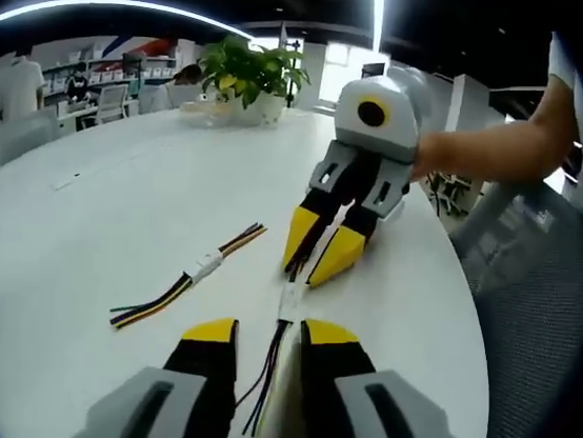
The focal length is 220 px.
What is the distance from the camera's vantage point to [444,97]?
3.944 metres

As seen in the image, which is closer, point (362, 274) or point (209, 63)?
point (362, 274)

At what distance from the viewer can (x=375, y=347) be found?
4.96 inches

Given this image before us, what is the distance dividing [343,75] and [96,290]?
240.59 inches

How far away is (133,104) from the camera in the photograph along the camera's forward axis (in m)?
2.148

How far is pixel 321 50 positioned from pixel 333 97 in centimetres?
141.6

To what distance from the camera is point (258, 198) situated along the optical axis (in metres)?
0.272

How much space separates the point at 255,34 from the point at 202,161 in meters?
6.672

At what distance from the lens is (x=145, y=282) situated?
0.134 m

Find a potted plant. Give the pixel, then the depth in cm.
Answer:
[252, 77], 56.4 cm

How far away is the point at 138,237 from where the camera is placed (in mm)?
171

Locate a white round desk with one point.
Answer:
(96, 208)

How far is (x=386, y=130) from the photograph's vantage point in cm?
16.1

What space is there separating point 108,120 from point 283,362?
3047mm

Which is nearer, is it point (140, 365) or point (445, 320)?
point (140, 365)

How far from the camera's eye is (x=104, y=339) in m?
0.086

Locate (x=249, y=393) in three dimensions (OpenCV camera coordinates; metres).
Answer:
(-0.020, 0.093, 0.091)

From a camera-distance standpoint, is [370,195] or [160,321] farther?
[370,195]

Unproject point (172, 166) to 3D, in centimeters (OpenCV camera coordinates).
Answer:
(-19.1, -8.5, 31.5)
